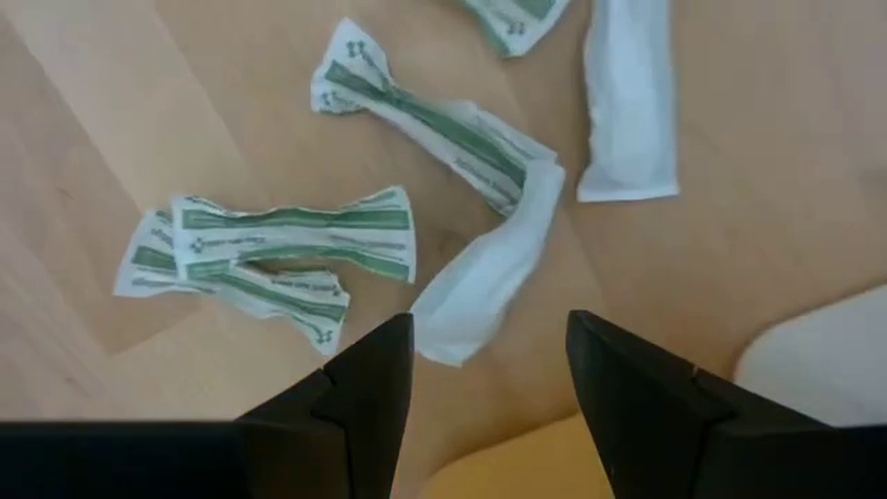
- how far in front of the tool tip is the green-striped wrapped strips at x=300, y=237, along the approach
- 2.1 inches
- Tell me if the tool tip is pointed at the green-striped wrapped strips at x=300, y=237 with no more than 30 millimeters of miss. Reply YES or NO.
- NO
